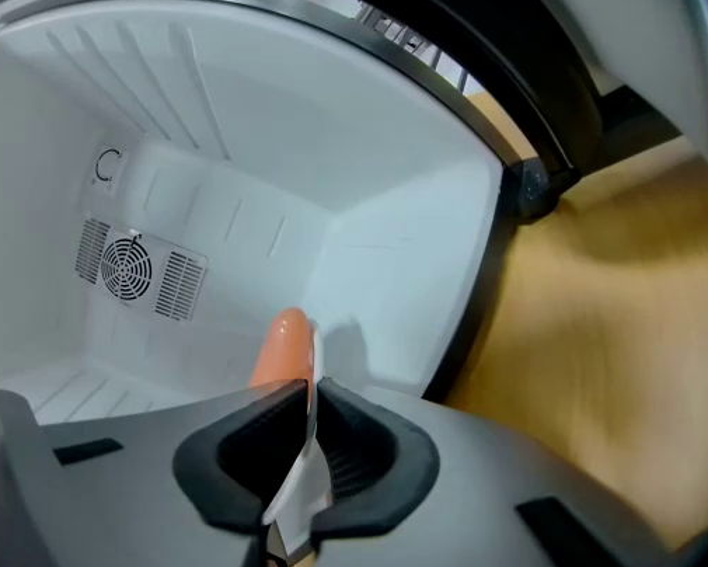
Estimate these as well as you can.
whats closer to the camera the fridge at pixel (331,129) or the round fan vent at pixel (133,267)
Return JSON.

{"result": "fridge"}

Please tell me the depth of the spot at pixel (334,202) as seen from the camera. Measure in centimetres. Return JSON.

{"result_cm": 24.1}

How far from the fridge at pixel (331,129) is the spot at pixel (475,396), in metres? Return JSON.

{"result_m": 0.183}

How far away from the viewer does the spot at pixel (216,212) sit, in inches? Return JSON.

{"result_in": 8.8}

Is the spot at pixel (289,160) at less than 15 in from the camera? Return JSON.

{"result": true}

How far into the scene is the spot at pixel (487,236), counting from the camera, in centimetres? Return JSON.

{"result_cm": 9.6}

